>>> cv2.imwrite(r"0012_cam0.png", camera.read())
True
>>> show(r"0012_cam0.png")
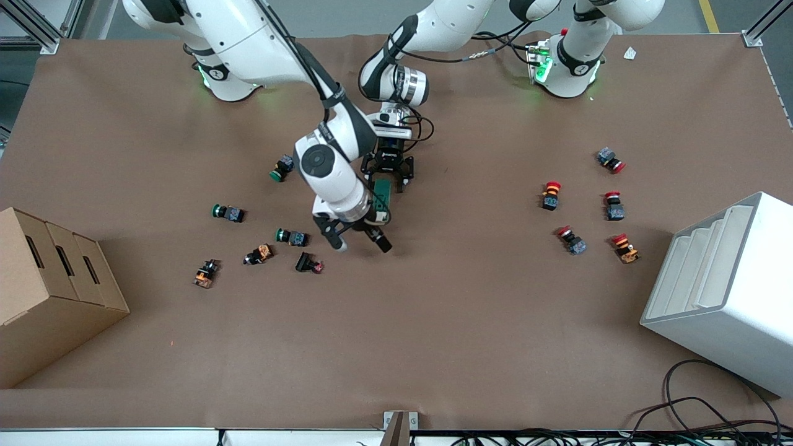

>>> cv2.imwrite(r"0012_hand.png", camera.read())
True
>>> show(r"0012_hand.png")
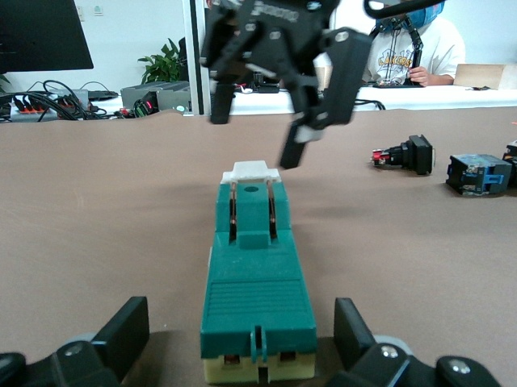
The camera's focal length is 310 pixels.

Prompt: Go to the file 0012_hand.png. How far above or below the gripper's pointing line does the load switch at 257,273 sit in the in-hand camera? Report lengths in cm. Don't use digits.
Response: three centimetres up

